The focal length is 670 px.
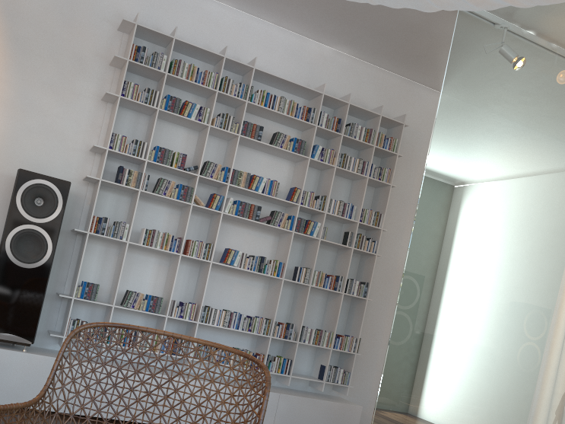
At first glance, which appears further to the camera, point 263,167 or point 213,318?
point 263,167

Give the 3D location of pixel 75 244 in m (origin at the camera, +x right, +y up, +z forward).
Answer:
(-1.29, -0.21, 4.23)

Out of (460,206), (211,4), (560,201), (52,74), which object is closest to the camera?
(560,201)

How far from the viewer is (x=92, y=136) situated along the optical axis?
4320 millimetres

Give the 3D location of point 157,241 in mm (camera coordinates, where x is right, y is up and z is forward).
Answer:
(-778, -188, 4230)

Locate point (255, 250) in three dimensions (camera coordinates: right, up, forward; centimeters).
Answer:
(-19, -27, 470)

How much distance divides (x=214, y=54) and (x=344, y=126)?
101 centimetres

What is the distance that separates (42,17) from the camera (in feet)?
14.0

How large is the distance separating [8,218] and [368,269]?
242 centimetres

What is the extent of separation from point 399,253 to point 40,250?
8.56ft

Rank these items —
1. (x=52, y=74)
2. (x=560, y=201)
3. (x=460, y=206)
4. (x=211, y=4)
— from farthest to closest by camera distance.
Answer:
(x=211, y=4) > (x=52, y=74) > (x=460, y=206) > (x=560, y=201)

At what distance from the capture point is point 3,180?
4106mm

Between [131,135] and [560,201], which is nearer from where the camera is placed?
[560,201]

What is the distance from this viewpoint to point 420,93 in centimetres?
528

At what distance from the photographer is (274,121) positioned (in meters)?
4.79

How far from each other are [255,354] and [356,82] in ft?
6.94

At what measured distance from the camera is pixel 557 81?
2.08m

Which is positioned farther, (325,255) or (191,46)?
(325,255)

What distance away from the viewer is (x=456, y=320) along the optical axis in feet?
7.20

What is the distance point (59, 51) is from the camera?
4.28m

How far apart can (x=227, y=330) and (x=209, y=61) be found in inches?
71.0

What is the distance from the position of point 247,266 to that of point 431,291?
2217 millimetres

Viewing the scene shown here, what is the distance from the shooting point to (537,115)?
2116 millimetres
